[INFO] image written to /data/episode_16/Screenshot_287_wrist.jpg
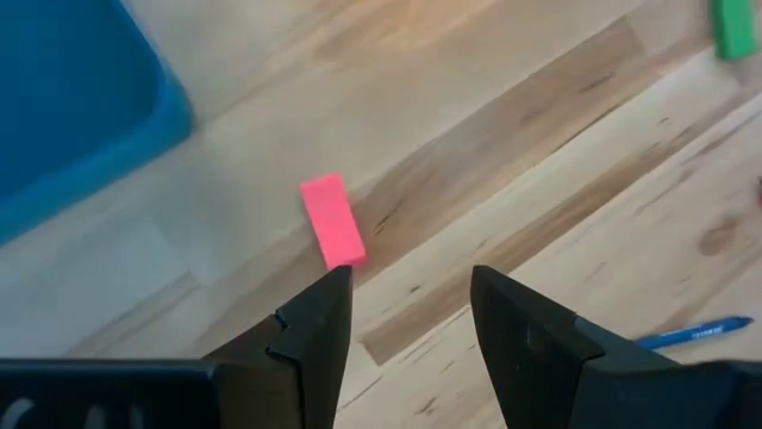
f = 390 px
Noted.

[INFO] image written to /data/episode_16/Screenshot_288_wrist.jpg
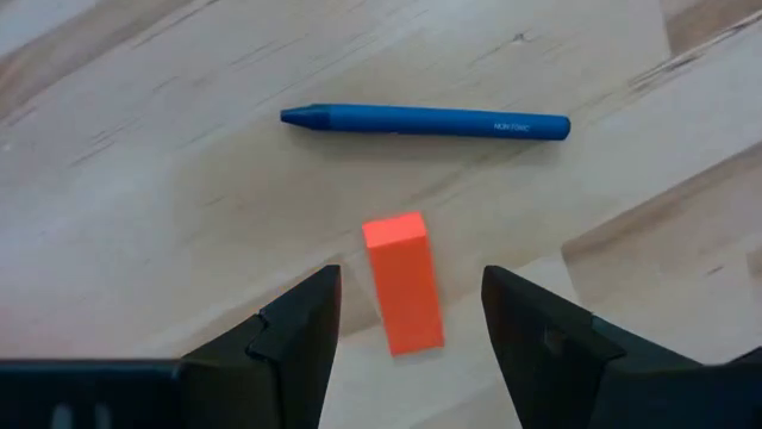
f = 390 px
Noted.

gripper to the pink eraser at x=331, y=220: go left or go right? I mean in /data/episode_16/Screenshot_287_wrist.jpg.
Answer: left
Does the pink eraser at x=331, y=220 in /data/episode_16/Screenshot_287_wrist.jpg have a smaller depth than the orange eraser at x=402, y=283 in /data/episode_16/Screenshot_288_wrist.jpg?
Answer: no
